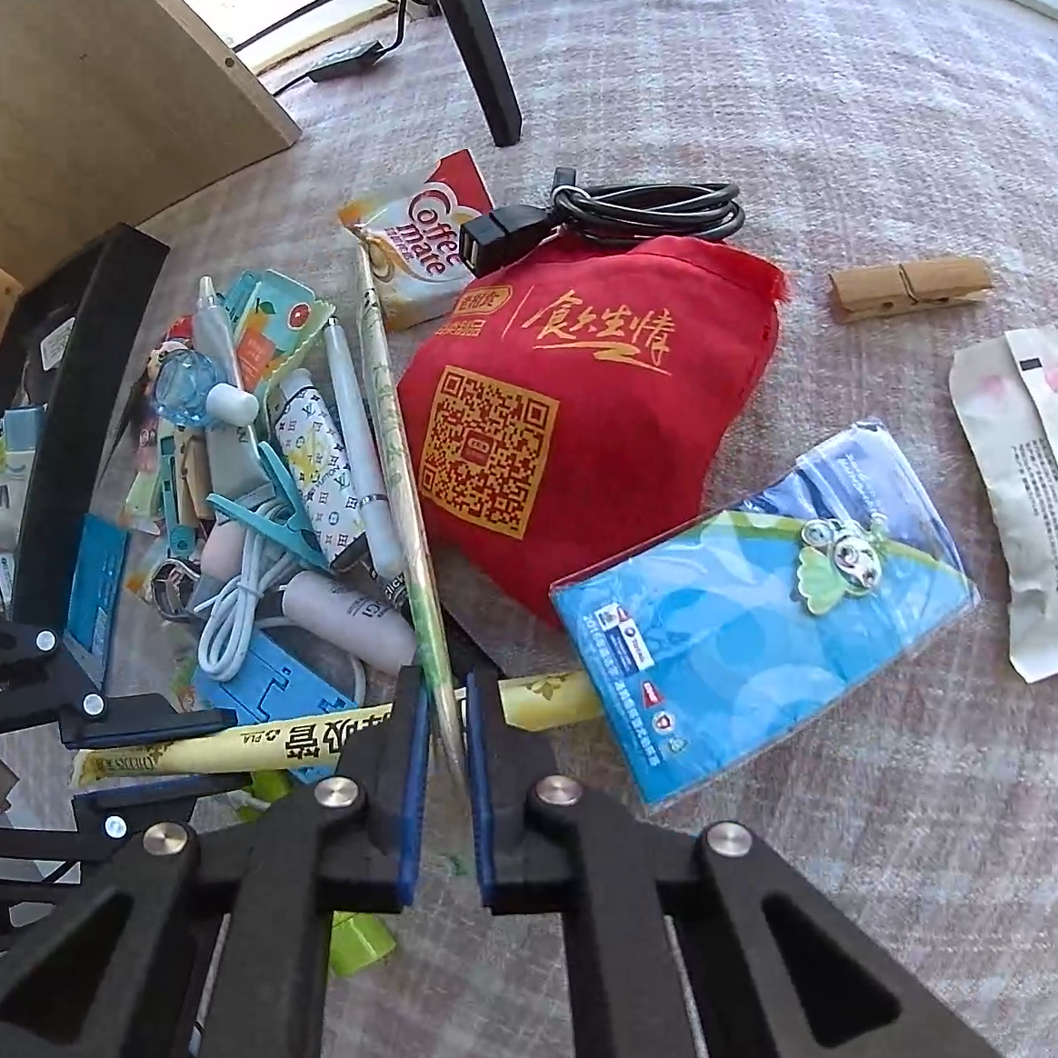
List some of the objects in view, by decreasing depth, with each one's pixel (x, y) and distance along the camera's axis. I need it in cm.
teal plastic clip: [182, 539], 22.8 cm
wooden clothespin: [194, 470], 21.3 cm
coiled white cable: [224, 640], 19.8 cm
teal plastic clip: [294, 532], 19.5 cm
Coffee-mate creamer packet: [409, 234], 19.3 cm
white pen: [384, 546], 16.4 cm
coiled black cable: [621, 215], 13.2 cm
red fabric bag: [571, 410], 12.5 cm
blue tissue pack: [704, 645], 11.9 cm

